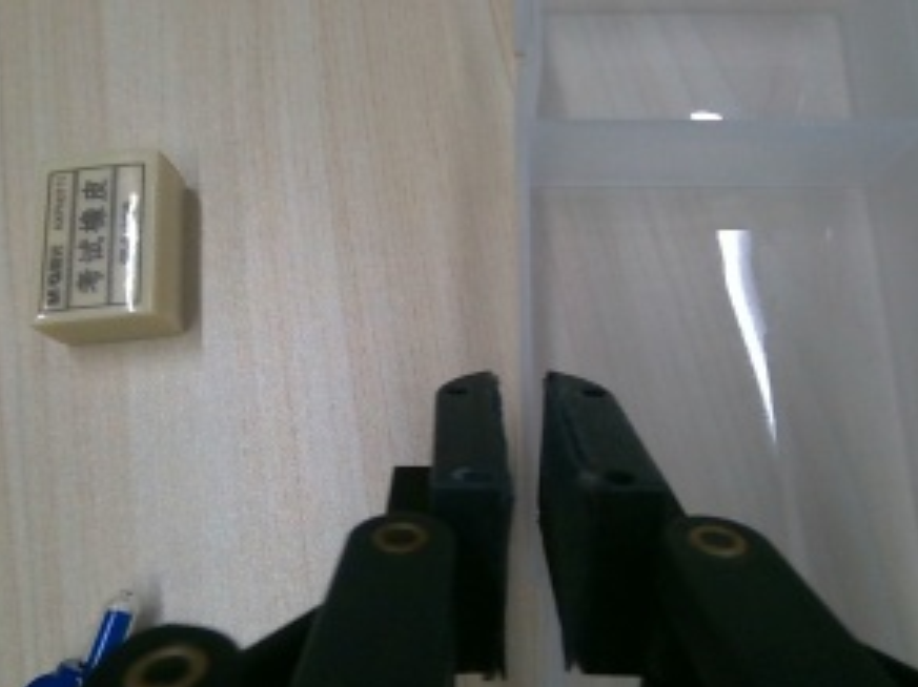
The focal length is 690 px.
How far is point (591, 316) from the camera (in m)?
0.127
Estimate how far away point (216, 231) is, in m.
0.133
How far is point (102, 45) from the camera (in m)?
0.144
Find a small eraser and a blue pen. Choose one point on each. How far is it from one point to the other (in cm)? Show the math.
Small eraser: at (108, 263), depth ~ 11.8 cm
Blue pen: at (118, 616), depth ~ 11.2 cm
Offset in the image plane ~ 5.9 cm
Depth offset = 11.8 - 11.2 = 0.6 cm
Total distance = sqrt(offset in the image plane**2 + depth offset**2) = sqrt(5.9**2 + 0.6**2) = 5.9 cm
